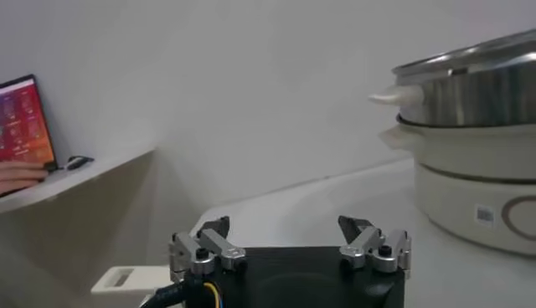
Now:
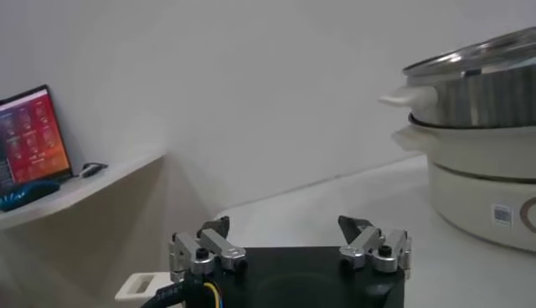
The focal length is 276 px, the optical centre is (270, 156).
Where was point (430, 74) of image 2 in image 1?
[419, 72]
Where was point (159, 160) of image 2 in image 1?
[148, 155]
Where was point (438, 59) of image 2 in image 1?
[428, 61]
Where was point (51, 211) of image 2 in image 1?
[29, 201]
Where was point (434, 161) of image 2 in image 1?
[420, 162]
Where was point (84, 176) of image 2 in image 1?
[69, 168]
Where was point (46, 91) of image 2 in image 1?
[33, 81]
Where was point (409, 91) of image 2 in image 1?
[397, 89]
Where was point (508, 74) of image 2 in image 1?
[493, 73]
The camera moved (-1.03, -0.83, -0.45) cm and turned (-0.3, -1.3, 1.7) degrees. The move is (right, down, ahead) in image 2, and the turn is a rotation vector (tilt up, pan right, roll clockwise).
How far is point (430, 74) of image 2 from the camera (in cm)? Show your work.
Same point in image 1: (419, 72)
Lens distortion: small
Corrected for the turn = (419, 72) rotated by (0.3, 1.3, -1.7) degrees = (425, 65)
Parallax in y = 65 - 74 = -9 px, too small to triangulate
Depth ≈ 31.5 cm
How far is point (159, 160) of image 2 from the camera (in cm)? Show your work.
Same point in image 1: (148, 155)
Lens distortion: small
Corrected for the turn = (148, 155) rotated by (0.3, 1.3, -1.7) degrees = (155, 157)
Parallax in x = 155 - 159 = -4 px, too small to triangulate
Depth ≈ 75.4 cm
